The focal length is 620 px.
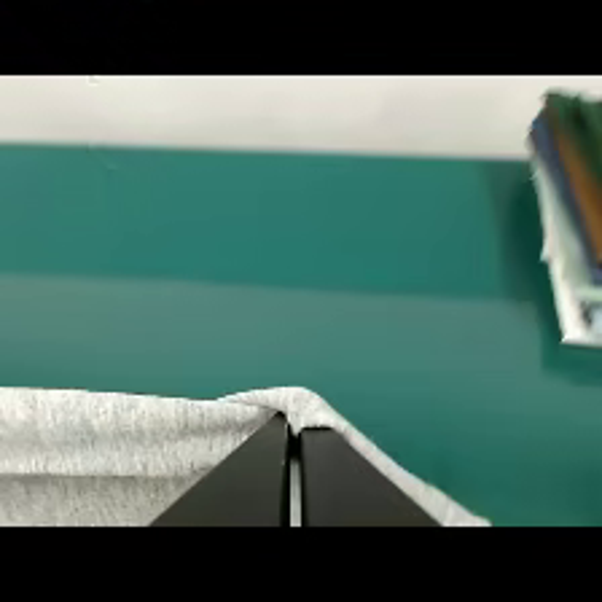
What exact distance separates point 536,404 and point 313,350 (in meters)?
0.236

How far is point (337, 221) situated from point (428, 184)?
0.142 meters

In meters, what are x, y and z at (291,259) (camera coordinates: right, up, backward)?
(0.038, 0.095, -0.775)

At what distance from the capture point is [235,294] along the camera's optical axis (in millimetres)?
748

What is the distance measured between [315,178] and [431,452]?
0.433 m

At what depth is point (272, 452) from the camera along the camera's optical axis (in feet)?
0.450

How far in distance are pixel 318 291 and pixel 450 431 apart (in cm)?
22.8

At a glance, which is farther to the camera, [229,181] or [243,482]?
[229,181]

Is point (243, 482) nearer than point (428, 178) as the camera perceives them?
Yes

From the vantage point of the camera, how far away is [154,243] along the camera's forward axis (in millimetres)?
811

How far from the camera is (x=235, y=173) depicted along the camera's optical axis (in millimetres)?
883

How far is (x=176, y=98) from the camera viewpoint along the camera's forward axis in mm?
870

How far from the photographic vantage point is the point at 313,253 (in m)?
0.777

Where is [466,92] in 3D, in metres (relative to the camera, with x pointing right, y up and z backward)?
(0.278, 0.328, -0.838)

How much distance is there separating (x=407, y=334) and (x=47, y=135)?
0.621 meters

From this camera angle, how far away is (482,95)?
0.840m

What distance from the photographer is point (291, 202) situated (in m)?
0.837

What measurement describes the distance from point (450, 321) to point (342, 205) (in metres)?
0.228

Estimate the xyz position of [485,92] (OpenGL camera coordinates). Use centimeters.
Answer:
(30.3, 32.8, -83.7)

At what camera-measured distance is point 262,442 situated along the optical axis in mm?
144
